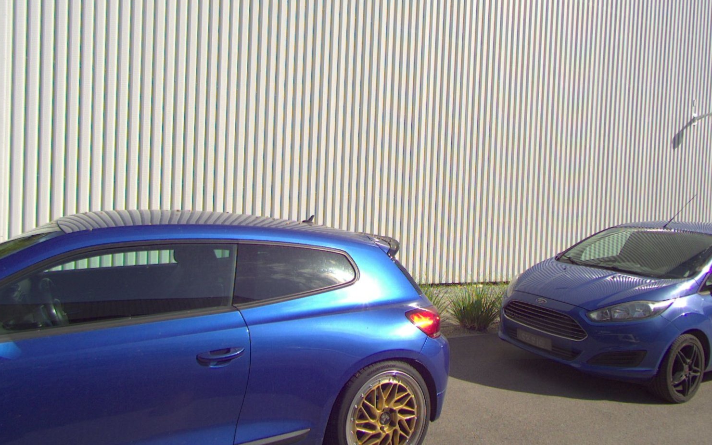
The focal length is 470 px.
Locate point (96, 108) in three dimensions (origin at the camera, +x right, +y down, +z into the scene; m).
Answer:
(-3.41, -1.44, 5.98)

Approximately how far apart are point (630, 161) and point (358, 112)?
7144 millimetres

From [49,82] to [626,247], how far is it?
7.48m

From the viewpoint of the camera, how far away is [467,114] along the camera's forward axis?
892 cm

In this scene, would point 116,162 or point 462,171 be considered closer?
point 116,162

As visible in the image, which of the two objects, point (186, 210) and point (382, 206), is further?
point (382, 206)

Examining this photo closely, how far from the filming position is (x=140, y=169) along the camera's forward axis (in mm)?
6312

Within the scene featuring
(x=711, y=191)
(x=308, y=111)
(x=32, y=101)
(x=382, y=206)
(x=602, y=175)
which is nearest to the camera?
(x=32, y=101)

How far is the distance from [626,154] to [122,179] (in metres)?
10.7

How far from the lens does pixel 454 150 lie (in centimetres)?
889

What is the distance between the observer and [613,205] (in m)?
11.1

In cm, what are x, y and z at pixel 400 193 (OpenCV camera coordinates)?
(77, -49, 834)

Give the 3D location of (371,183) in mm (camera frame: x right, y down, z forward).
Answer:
(255, -642, 8048)

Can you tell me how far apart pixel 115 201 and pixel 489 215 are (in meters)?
6.63

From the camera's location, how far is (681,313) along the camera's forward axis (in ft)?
13.4

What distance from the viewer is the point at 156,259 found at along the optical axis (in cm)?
211

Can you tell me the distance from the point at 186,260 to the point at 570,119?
9949mm

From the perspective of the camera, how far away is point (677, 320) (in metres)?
4.05

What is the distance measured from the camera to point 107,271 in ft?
7.19

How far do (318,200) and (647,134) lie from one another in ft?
28.3

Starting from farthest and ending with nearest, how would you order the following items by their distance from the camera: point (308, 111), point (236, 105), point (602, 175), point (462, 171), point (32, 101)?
point (602, 175), point (462, 171), point (308, 111), point (236, 105), point (32, 101)

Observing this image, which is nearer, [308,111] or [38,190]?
[38,190]

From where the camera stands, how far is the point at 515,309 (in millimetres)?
4826
